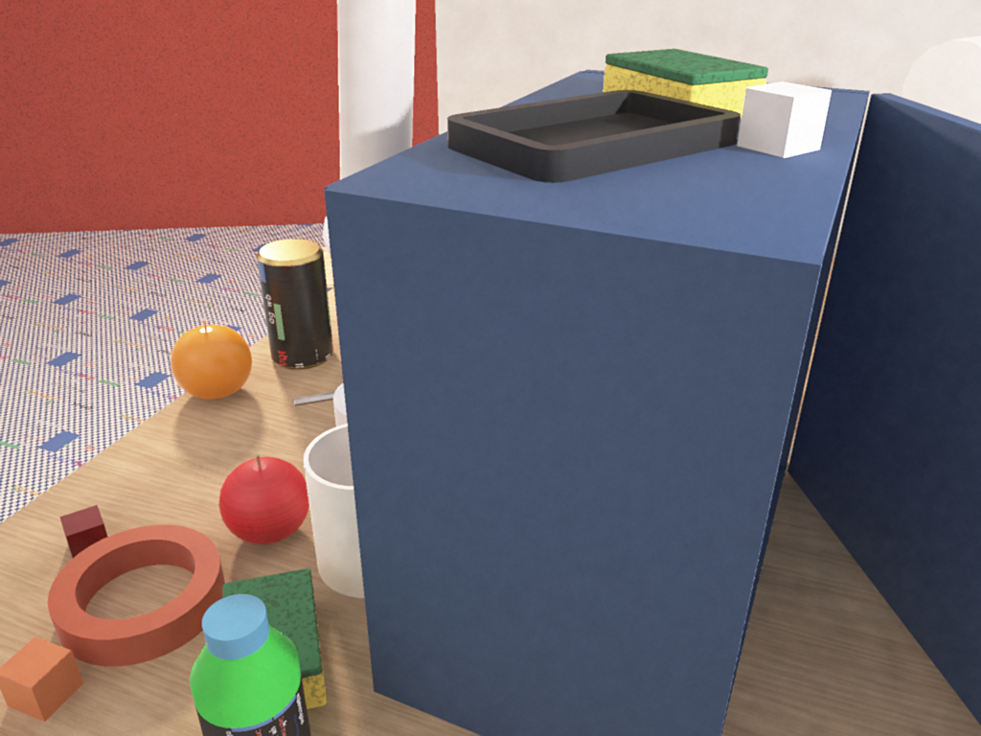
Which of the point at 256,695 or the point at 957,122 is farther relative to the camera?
the point at 957,122

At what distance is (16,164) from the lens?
12.071 feet

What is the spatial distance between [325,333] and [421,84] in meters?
3.122

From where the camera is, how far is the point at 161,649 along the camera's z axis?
20.38 inches

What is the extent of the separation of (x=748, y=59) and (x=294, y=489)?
0.830m

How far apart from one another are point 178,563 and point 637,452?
0.398 m

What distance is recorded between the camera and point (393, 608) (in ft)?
1.483

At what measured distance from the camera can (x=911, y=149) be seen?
1.649ft

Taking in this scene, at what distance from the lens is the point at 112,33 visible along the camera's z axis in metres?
3.463

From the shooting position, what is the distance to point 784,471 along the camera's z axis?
2.223 feet

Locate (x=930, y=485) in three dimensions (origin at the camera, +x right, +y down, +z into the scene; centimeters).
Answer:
(27.4, 7.3, 50.5)

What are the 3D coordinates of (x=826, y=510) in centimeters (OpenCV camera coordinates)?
(26.1, 11.1, 63.1)

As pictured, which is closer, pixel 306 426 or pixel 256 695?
pixel 256 695

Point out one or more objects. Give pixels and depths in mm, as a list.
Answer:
- cube [783, 119]: 389 mm
- sponge [684, 76]: 444 mm

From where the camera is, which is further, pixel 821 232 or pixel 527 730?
pixel 527 730

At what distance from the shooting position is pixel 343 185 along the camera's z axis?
0.351m

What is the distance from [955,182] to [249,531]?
0.508m

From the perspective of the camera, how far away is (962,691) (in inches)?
19.20
